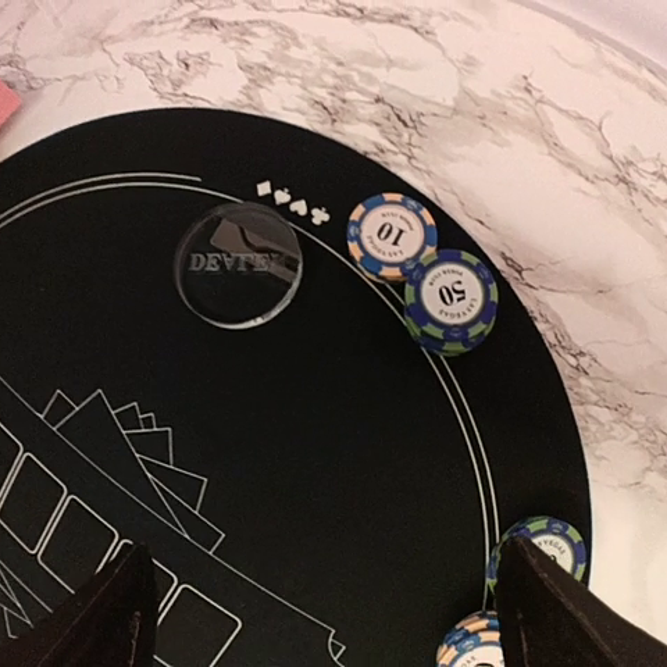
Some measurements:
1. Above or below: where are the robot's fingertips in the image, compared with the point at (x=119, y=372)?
Below.
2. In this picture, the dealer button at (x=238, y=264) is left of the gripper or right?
Left.
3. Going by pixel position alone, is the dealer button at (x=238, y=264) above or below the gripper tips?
Above.
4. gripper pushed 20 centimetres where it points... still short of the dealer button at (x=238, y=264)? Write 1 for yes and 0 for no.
0
